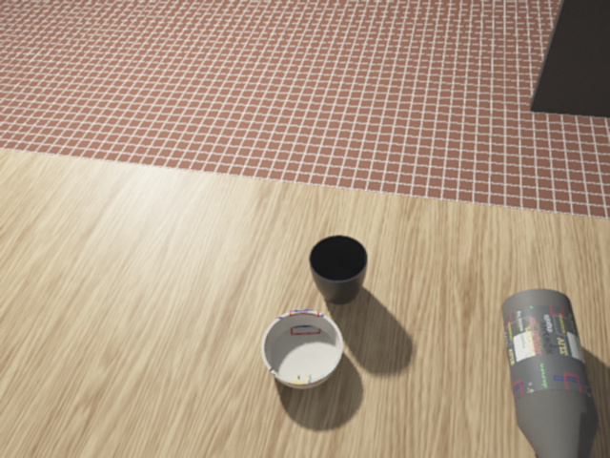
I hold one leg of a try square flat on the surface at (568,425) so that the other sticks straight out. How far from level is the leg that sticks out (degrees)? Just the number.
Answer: 64
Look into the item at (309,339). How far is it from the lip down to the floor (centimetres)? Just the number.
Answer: 1.6
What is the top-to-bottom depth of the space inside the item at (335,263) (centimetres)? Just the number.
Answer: 4.0
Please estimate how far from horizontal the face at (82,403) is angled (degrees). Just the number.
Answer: 0
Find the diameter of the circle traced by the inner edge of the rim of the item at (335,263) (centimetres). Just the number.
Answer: 4.8
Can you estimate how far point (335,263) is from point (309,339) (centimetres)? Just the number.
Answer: 7.7
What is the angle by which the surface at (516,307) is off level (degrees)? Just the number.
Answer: 52
